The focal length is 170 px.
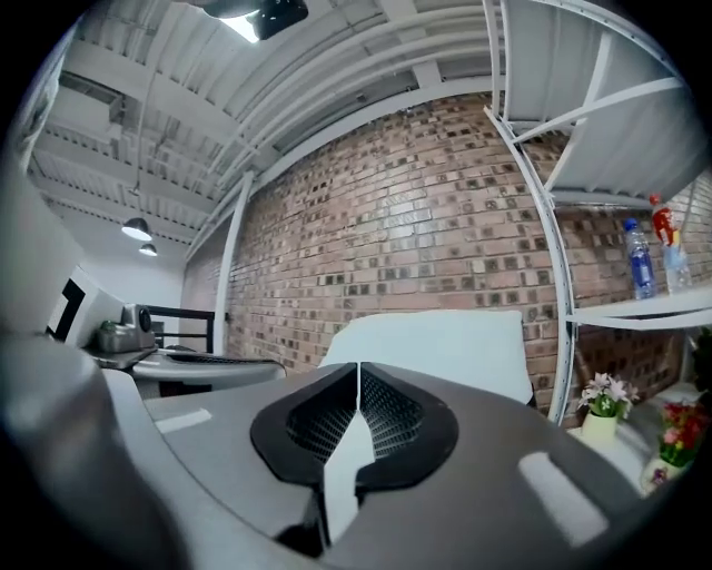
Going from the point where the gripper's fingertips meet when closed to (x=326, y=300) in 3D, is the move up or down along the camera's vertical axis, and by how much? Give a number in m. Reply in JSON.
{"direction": "down", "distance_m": 0.049}

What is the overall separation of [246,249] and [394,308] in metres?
1.574

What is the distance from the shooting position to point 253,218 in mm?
1571

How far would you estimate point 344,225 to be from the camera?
34.75 inches

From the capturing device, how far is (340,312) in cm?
79.1

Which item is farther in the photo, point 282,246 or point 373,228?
point 282,246

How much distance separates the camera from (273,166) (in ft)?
5.295

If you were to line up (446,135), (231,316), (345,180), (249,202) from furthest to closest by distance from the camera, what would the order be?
(249,202), (231,316), (345,180), (446,135)

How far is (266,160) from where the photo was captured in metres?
1.654

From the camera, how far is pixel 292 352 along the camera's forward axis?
0.910 metres

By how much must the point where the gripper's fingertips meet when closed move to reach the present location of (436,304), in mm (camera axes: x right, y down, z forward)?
(295, 37, 481)

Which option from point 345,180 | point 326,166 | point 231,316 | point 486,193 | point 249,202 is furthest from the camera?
point 249,202

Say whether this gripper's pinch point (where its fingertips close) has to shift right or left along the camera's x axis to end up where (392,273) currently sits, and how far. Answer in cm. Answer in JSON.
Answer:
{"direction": "right", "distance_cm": 14.7}

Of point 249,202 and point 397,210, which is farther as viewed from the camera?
point 249,202

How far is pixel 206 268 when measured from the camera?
2.318 meters

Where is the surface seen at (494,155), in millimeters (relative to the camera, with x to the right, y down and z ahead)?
(626, -576, 540)

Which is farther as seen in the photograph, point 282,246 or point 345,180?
point 282,246

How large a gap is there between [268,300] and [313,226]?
0.609m

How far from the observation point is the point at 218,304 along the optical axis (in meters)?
1.256

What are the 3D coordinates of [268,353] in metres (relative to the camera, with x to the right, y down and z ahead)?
(-0.621, 0.505, 1.025)

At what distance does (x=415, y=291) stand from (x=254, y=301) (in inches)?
48.20

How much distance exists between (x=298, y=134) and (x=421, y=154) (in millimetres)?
1757

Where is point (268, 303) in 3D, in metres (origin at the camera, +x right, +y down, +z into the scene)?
(-0.642, 0.165, 1.109)

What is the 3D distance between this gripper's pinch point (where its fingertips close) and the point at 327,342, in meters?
0.751

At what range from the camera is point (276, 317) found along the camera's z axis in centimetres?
103.6

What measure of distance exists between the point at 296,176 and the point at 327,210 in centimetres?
66.6

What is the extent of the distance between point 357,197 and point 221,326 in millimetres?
1540
